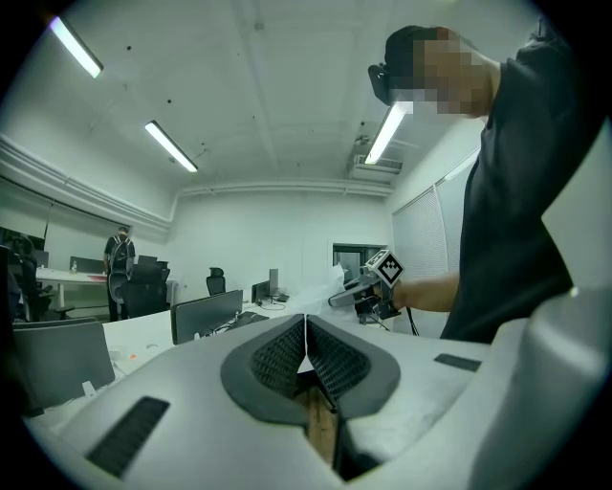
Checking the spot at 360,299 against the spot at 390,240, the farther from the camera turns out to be the spot at 390,240.
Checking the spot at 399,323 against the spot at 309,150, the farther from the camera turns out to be the spot at 309,150.
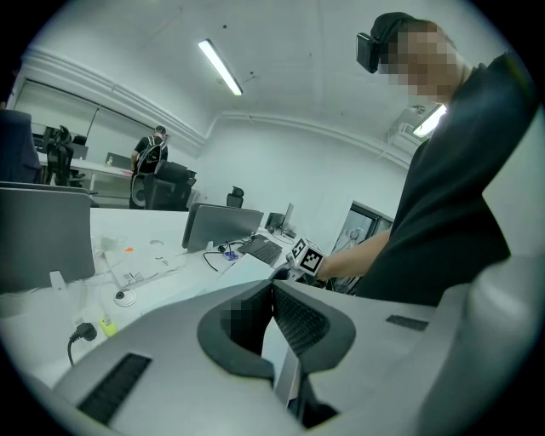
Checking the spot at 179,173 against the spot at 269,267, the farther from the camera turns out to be the spot at 179,173.
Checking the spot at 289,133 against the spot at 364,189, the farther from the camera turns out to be the spot at 289,133.
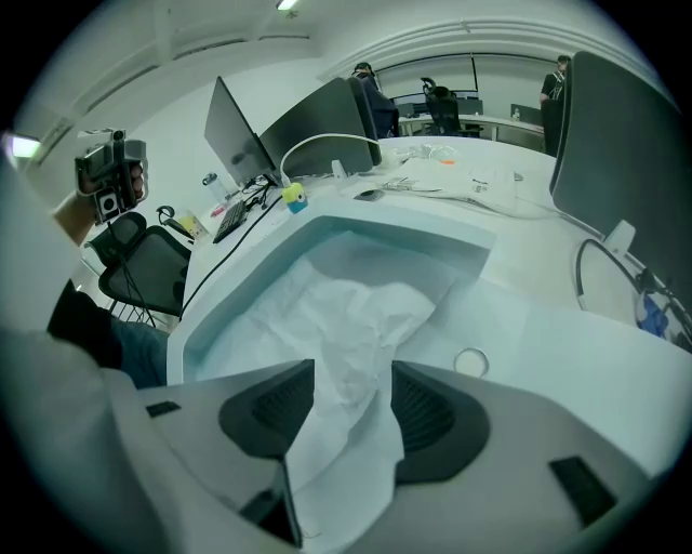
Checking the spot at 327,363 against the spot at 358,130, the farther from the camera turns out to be the spot at 358,130.
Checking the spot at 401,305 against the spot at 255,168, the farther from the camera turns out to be the spot at 255,168.
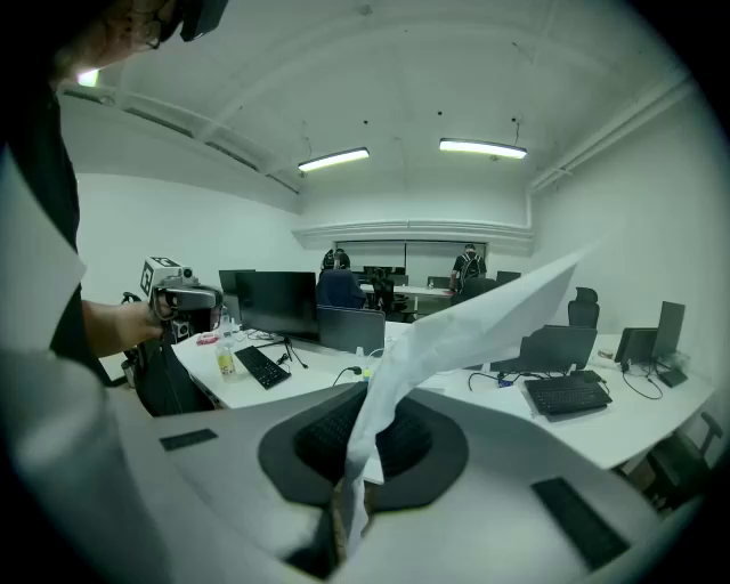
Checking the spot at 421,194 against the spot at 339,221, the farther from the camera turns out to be the spot at 339,221.
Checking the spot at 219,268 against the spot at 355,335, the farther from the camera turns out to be the spot at 219,268.
